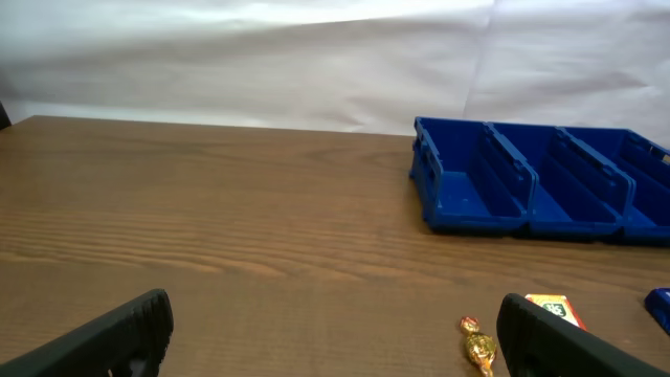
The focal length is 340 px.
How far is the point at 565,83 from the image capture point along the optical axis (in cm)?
54.1

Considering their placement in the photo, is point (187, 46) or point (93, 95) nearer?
point (187, 46)

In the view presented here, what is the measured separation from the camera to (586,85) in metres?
0.54

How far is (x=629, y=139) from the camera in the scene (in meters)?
0.44

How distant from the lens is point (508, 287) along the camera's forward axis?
12.78 inches

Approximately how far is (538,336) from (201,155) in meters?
0.52

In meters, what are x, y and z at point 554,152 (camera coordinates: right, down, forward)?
(0.307, -0.050, 0.455)

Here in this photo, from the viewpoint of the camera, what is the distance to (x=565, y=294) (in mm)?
319

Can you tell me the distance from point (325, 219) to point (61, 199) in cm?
32.5

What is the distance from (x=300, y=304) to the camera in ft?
0.98

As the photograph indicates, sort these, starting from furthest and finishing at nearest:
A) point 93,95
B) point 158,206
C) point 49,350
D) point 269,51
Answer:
point 93,95
point 269,51
point 158,206
point 49,350

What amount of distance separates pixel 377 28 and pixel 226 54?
241mm

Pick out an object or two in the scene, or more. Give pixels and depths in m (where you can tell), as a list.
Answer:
- tray (544, 191)
- gold candy (481, 347): 0.261 m
- orange packet (554, 310)

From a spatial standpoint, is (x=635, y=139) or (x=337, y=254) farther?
(x=635, y=139)

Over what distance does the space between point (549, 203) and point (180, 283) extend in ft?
1.49

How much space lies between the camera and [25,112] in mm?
612

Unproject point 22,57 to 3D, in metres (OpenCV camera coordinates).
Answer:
(-0.506, -0.220, 0.559)

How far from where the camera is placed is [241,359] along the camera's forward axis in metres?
0.26
